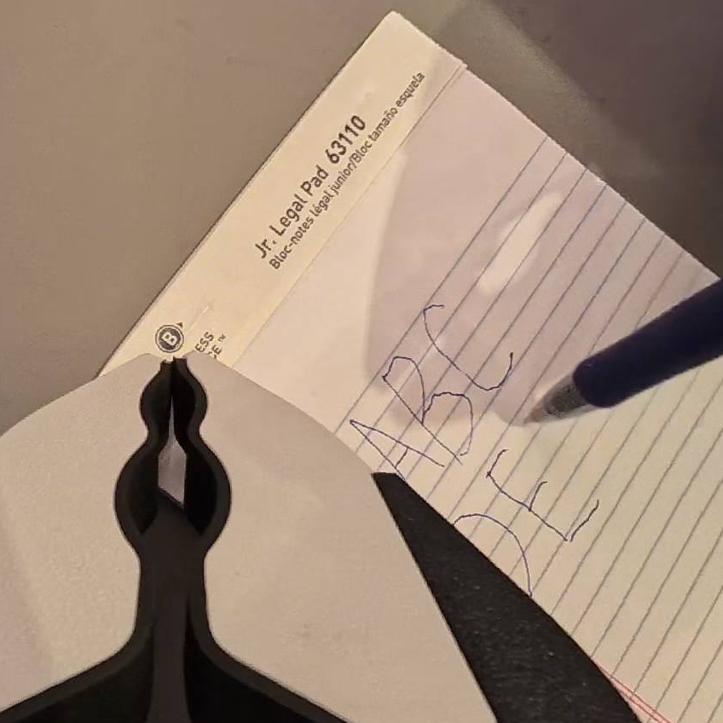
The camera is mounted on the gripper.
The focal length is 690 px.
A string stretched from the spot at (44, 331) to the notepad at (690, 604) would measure 163 mm.
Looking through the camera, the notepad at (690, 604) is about 186 mm away.
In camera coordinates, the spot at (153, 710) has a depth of 131 mm.
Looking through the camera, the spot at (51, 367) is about 135 mm away.
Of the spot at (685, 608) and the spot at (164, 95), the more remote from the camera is the spot at (685, 608).
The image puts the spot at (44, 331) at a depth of 136 mm.
